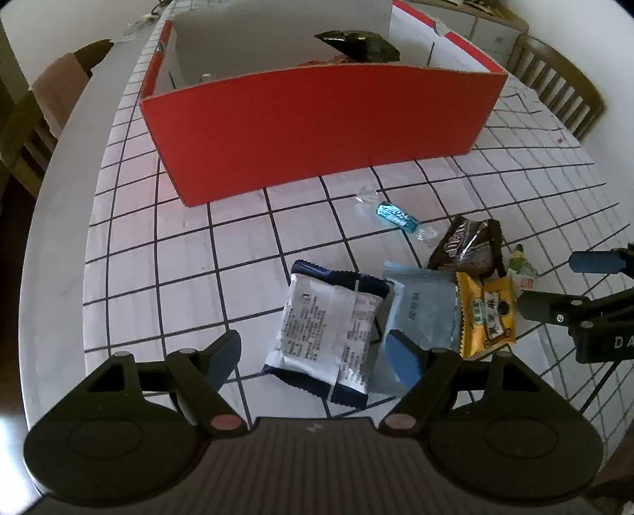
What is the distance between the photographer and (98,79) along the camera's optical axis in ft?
1.187

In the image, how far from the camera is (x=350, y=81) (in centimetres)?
15.7

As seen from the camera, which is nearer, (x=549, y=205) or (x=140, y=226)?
(x=140, y=226)

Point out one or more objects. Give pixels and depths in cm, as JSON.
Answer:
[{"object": "blue candy", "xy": [396, 216], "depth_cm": 21.8}, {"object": "yellow packet", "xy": [487, 312], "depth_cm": 17.3}, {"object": "checked tablecloth", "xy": [190, 253], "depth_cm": 20.9}, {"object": "red box", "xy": [317, 131], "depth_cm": 19.3}, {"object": "light blue packet", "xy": [424, 309], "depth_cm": 17.2}, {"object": "brown packet", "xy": [468, 247], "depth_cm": 18.6}]

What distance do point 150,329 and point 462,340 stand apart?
0.210m

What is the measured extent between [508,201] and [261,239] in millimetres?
240

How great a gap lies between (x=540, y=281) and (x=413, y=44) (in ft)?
0.982

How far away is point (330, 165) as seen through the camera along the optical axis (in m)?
0.236

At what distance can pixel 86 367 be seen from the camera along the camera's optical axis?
165 millimetres

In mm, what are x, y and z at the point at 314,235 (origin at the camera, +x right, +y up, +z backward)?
(1, 21, -220)

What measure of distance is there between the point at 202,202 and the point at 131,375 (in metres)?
0.180

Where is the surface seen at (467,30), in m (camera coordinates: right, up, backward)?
(0.523, 0.798, -0.670)

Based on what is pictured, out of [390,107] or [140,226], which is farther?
[140,226]

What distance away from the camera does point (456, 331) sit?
167 millimetres

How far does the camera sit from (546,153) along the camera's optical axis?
29.4cm

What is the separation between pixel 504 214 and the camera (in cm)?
24.0

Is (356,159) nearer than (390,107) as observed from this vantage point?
No

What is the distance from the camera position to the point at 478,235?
179mm
